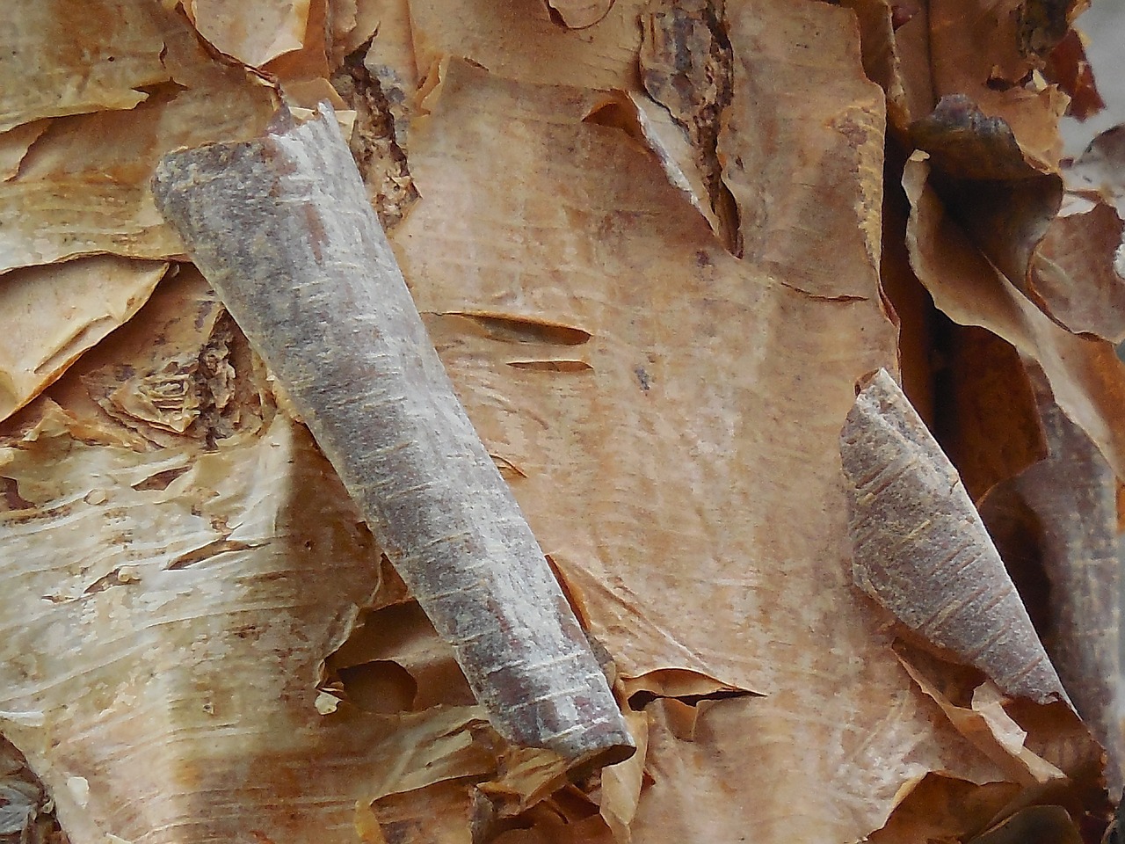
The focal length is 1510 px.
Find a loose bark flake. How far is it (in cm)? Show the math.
Location: (388, 421)
Edges: (226, 147), (586, 754)
Apparent size = √((586 - 226)² + (754 - 147)²) = 706 px
True size ≈ 10.5 cm
Depth = focal length × true size / apparent size = 1510 × 10.5 / 706 = 22.5 cm
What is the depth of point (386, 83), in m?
0.260
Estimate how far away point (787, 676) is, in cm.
26.2
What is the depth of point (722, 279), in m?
0.270
